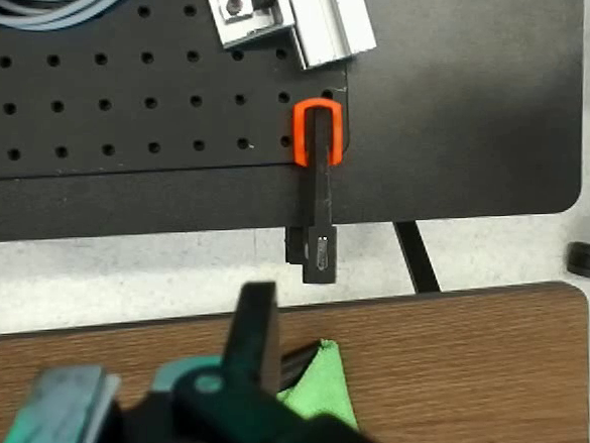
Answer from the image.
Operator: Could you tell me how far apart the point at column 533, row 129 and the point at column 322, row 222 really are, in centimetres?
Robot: 15.3 centimetres
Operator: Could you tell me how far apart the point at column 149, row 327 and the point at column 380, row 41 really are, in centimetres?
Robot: 22.7 centimetres
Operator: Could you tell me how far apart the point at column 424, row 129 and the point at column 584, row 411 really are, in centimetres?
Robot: 22.4 centimetres
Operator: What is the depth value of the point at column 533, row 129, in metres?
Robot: 0.467 metres
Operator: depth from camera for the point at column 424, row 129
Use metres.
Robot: 0.462 metres
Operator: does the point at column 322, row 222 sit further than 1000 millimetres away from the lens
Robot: no
